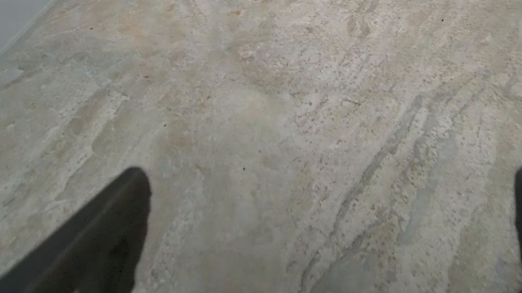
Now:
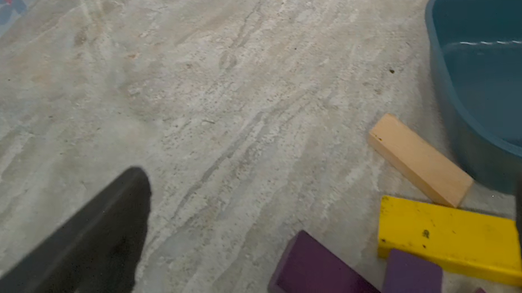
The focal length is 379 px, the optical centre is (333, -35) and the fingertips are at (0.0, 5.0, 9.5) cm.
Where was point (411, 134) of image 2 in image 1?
out of view
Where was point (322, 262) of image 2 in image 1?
out of view
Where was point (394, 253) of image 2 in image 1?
out of view
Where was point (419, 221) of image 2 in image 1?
out of view
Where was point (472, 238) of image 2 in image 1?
out of view
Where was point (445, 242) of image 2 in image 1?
out of view
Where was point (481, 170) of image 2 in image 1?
out of view
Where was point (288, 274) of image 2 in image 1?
out of view
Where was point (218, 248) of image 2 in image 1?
[411, 289]
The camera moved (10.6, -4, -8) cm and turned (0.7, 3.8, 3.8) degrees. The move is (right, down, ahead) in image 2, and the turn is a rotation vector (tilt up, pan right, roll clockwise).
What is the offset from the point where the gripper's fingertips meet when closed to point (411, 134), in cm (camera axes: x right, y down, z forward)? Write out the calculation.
Same point in image 1: out of view, so can't triangulate
Depth by eye ≈ 28.4 cm
Right of the camera ≈ 5.8 cm
Down from the camera ≈ 11.9 cm
Offset = (right, down, depth) − fingertips = (5.8, 11.9, 28.4) − (0.0, 5.0, 9.5) = (5.8, 6.9, 18.9) cm
If I closed now, would that point be between the fingertips? no
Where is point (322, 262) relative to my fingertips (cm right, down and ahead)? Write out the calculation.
Same point in image 1: out of view, so can't triangulate
Depth by eye ≈ 22.1 cm
Right of the camera ≈ -0.6 cm
Down from the camera ≈ 16.3 cm
Offset = (right, down, depth) − fingertips = (-0.6, 16.3, 22.1) − (0.0, 5.0, 9.5) = (-0.6, 11.3, 12.6) cm
If I closed now, would that point be between the fingertips? no
